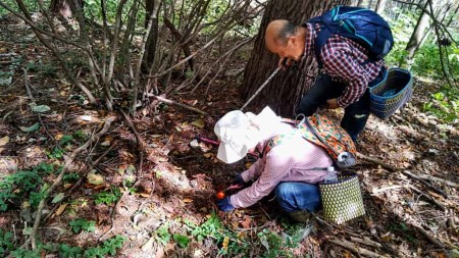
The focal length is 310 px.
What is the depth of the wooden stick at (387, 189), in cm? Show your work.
Edge pixels: (371, 192), (402, 185)
Physical span ≈ 30.2 cm
Apparent span = √((402 − 371)² + (192 − 185)²) = 32 px
Depth = focal length × physical span / apparent span = 310 × 30.2 / 32 = 292.6 cm
